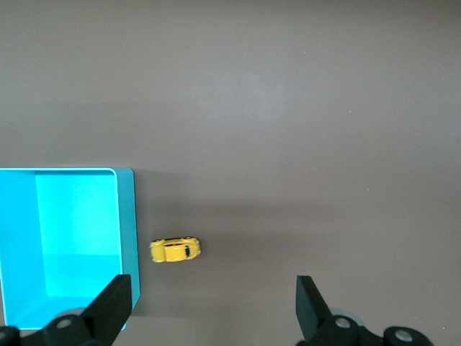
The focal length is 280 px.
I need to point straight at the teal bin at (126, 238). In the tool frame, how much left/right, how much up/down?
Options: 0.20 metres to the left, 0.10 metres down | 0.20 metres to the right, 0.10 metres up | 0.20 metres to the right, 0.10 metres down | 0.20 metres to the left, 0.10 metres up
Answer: 0.20 metres to the left, 0.10 metres down
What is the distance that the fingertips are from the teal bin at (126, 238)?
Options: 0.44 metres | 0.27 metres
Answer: 0.44 metres
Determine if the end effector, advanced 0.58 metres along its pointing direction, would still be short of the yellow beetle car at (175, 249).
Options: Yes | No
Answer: No
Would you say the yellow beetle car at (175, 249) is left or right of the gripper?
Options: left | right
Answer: left
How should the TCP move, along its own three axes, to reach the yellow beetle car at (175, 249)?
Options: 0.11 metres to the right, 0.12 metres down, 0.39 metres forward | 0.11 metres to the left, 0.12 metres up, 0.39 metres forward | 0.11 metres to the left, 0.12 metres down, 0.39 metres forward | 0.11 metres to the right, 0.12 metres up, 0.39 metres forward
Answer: 0.11 metres to the left, 0.12 metres down, 0.39 metres forward
